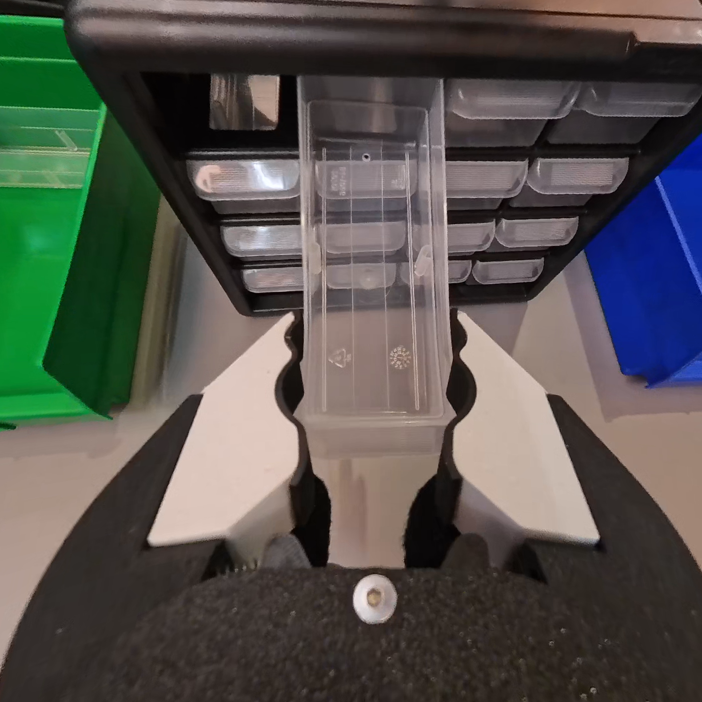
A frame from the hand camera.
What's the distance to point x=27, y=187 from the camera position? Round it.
36 centimeters.
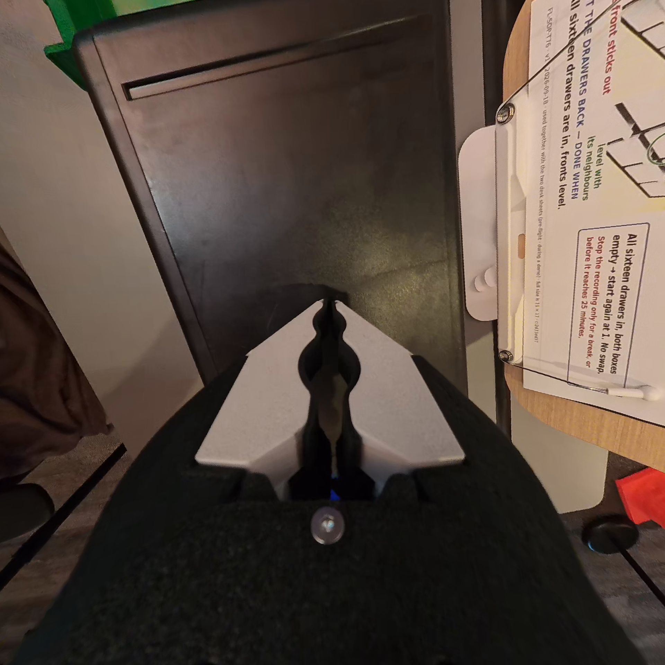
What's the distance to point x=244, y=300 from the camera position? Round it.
15 centimeters.
